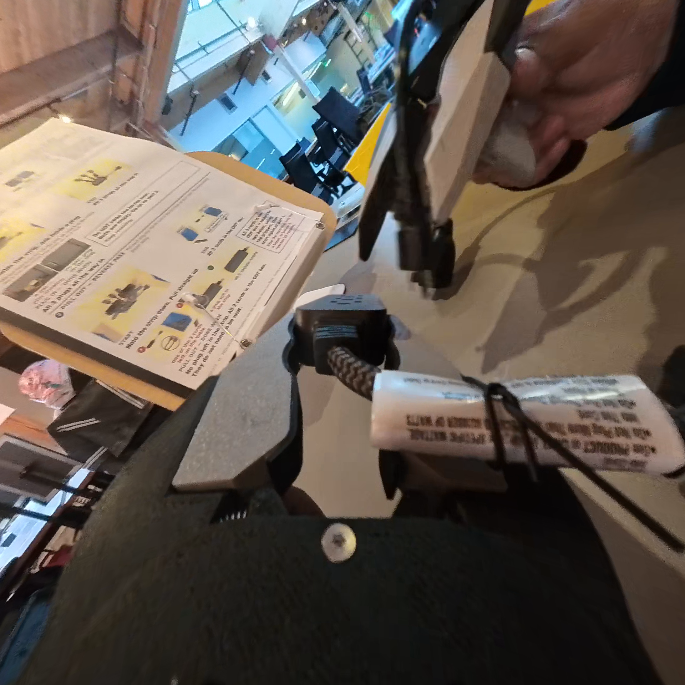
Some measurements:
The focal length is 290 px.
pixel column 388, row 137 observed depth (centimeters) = 17.9
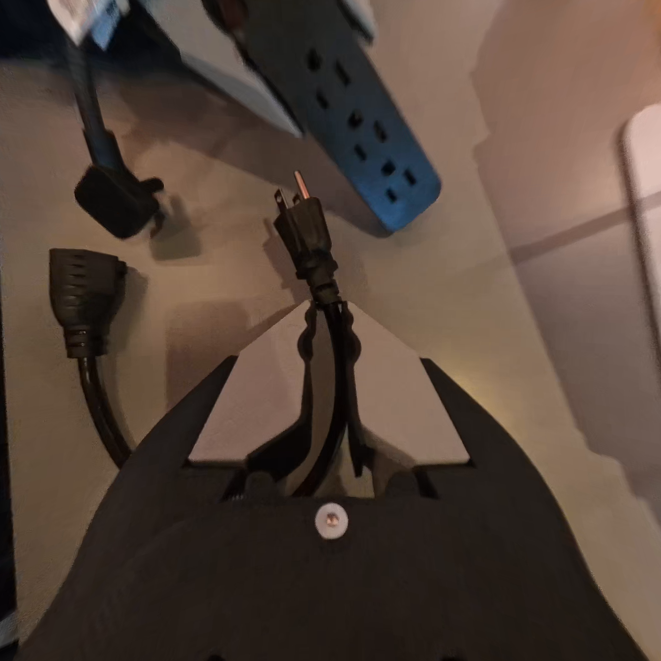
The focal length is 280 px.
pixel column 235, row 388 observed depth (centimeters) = 8.3
